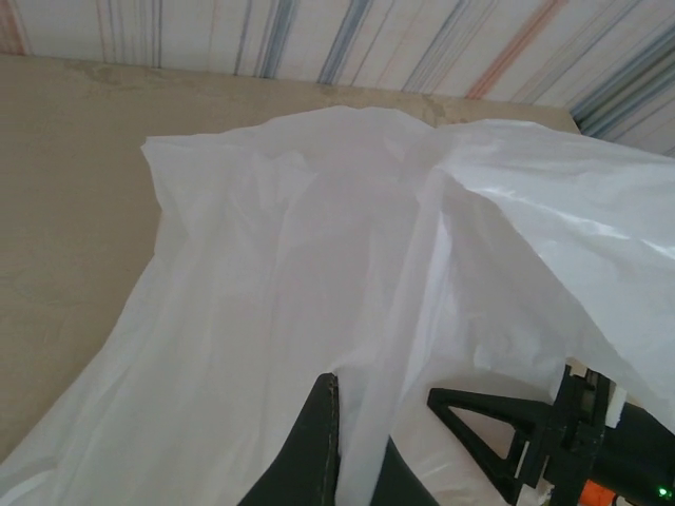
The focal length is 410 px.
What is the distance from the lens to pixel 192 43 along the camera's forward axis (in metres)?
0.454

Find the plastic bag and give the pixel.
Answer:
[348, 274]

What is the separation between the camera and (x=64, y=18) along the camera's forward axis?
393mm

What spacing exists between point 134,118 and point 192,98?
0.232ft

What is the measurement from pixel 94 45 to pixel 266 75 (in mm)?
191

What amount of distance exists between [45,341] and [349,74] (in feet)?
1.516

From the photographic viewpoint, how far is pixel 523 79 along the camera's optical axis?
662mm

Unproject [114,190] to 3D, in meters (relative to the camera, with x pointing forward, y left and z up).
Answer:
(0.391, 0.210, 0.058)

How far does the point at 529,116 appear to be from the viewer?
0.714 m

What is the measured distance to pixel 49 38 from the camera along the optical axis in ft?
1.336

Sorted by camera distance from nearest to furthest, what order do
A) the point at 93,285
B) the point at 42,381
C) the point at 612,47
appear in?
1. the point at 42,381
2. the point at 93,285
3. the point at 612,47

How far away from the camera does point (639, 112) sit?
715mm

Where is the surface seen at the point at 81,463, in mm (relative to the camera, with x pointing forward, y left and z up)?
(269, 167, -141)

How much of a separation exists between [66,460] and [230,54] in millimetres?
427

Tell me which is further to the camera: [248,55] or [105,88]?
[248,55]

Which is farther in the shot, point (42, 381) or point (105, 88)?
point (105, 88)

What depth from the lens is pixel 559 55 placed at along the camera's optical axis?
2.066 ft

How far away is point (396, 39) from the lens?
521mm
